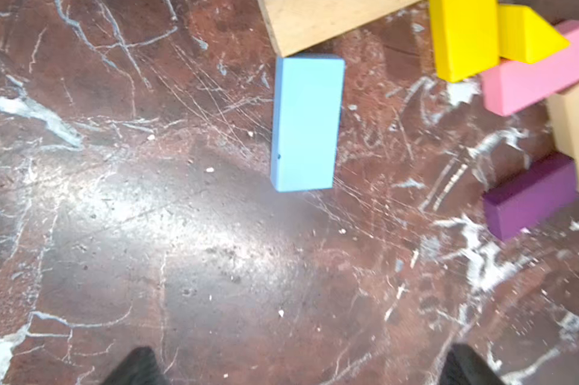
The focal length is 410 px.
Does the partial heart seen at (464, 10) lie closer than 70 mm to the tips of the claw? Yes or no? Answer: no
